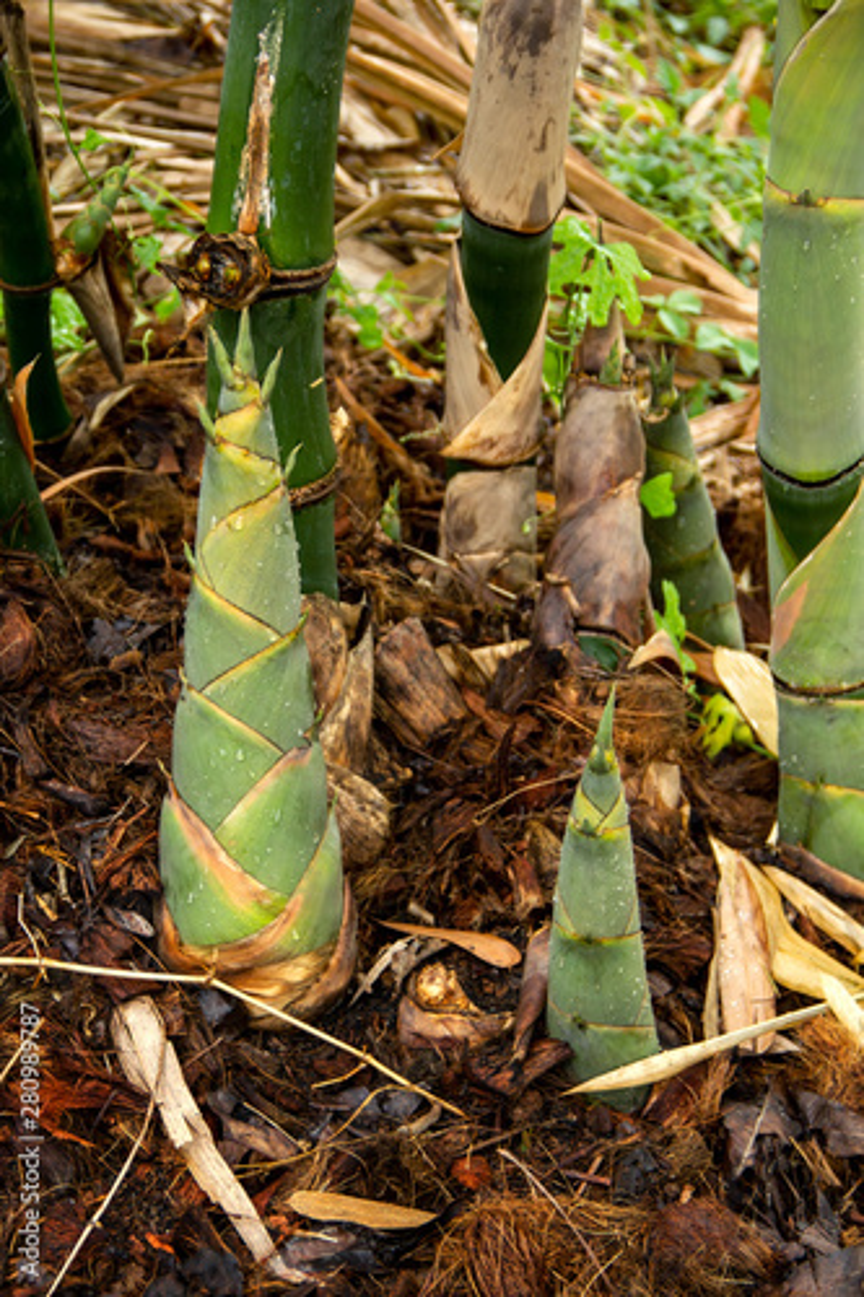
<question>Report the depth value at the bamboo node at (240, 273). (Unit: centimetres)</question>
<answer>90.9 cm</answer>
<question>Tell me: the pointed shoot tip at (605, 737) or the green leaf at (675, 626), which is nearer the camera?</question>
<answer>the pointed shoot tip</answer>
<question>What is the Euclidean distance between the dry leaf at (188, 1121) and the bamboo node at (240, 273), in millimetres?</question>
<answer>440 mm</answer>
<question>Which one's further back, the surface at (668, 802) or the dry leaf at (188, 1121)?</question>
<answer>the surface at (668, 802)</answer>
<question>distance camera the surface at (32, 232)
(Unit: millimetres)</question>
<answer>1152 mm</answer>
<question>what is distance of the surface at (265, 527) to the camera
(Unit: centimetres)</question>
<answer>87.1 cm</answer>
